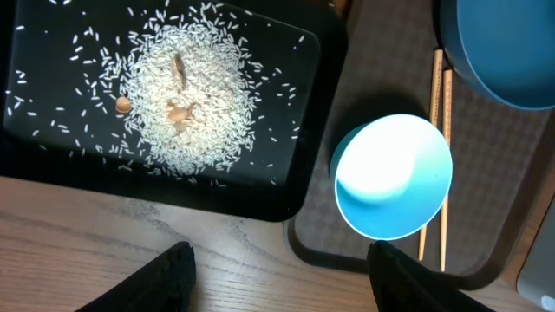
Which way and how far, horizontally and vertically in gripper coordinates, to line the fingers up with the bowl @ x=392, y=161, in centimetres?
12.2 centimetres to the right, 6.6 centimetres down
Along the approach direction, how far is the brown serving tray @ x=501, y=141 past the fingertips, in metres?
Approx. 0.236 metres
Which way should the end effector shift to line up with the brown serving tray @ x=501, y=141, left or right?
Right
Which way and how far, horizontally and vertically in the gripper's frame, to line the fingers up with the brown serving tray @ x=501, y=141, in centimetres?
26.5 centimetres to the right, 5.8 centimetres down
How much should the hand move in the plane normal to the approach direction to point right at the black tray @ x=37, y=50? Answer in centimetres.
19.6 centimetres to the left, 5.0 centimetres up
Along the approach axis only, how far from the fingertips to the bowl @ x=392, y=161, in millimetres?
Approx. 199 millimetres
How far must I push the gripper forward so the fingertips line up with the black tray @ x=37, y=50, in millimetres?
Approx. 170 millimetres
